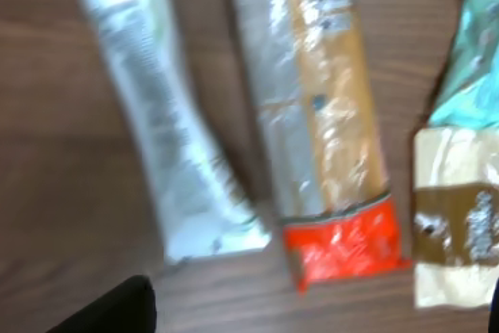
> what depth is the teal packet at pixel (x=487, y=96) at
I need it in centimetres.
The camera is 31.2 centimetres from the teal packet.
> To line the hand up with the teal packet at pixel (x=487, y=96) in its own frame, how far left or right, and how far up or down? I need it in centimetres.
The gripper should go 12.2 centimetres to the right and 3.5 centimetres down.
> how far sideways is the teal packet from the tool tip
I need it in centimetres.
Around 12.2 centimetres to the right.
